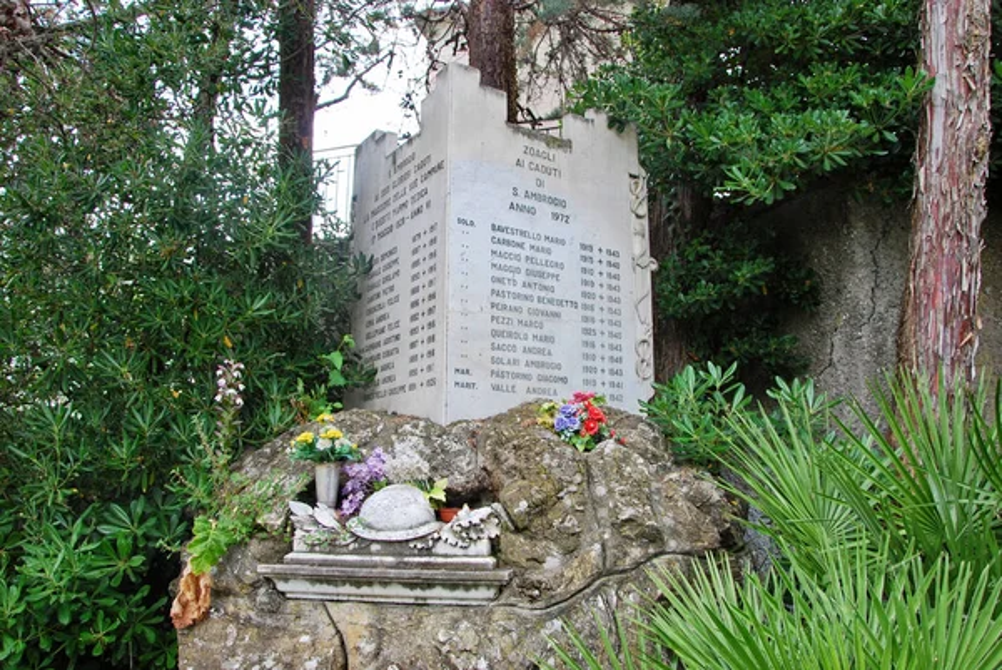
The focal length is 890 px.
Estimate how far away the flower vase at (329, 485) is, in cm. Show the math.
Endpoints: (327, 462), (327, 507)
True size ≈ 23.3 cm
Size in pixels = 507 - 462 = 45 px
Depth = focal length · true size / size in pixels = 890 · 23.3 / 45 = 460.8 cm
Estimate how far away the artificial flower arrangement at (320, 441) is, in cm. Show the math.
Endpoints: (288, 449), (359, 449)
True size ≈ 37.4 cm
Size in pixels = 359 - 288 = 71 px
Depth = focal length · true size / size in pixels = 890 · 37.4 / 71 = 468.8 cm
